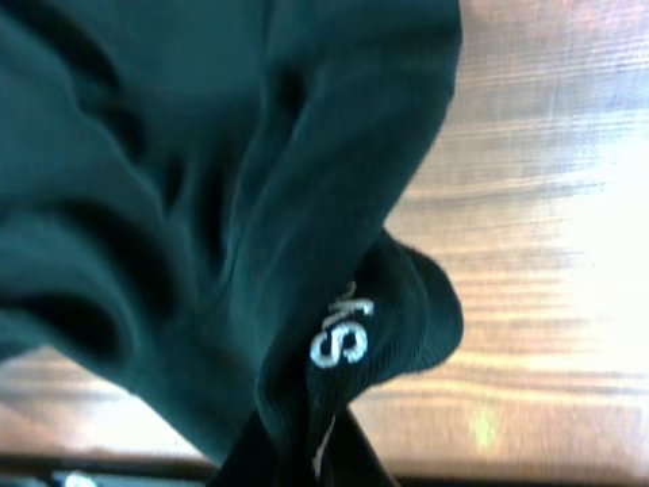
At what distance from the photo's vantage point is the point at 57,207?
244 millimetres

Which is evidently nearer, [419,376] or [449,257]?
[449,257]

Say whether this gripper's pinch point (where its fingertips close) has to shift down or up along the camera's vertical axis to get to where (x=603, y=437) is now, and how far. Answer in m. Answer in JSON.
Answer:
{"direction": "down", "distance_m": 0.082}

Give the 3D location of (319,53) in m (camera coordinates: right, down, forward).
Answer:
(-0.002, -0.076, 0.176)

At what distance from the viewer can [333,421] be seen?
0.072m

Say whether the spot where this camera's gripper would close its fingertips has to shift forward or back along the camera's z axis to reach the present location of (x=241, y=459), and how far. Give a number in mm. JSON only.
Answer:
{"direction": "back", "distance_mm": 34}

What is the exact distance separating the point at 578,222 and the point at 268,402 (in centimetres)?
17.7

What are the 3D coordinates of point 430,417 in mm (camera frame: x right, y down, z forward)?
(69, 113, 287)

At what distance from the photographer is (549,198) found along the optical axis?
19.5cm

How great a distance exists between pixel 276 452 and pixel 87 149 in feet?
0.712

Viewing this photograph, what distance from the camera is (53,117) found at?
21.9 cm

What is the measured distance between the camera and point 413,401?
28.2 cm

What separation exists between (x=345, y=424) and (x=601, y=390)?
23.7 centimetres

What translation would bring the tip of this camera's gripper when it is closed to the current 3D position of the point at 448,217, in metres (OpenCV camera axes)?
(0.062, -0.047, 0.114)

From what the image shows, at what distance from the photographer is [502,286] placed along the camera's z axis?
22.4cm

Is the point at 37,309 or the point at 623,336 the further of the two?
the point at 37,309

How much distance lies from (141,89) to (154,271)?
10.2cm

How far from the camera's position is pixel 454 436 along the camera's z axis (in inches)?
11.50

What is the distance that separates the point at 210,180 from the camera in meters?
0.216

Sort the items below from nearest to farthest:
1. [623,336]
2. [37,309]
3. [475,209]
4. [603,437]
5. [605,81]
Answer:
[605,81] → [475,209] → [623,336] → [603,437] → [37,309]

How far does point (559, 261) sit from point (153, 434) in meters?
0.335

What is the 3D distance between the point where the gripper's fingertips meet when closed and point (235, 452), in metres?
0.034

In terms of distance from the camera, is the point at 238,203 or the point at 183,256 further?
the point at 183,256

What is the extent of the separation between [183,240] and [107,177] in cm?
5.3

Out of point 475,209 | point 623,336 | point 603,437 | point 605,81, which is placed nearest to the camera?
point 605,81

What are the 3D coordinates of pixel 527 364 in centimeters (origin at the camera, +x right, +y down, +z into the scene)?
(11.4, 6.8, 24.8)

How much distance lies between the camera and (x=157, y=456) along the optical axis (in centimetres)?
38.1
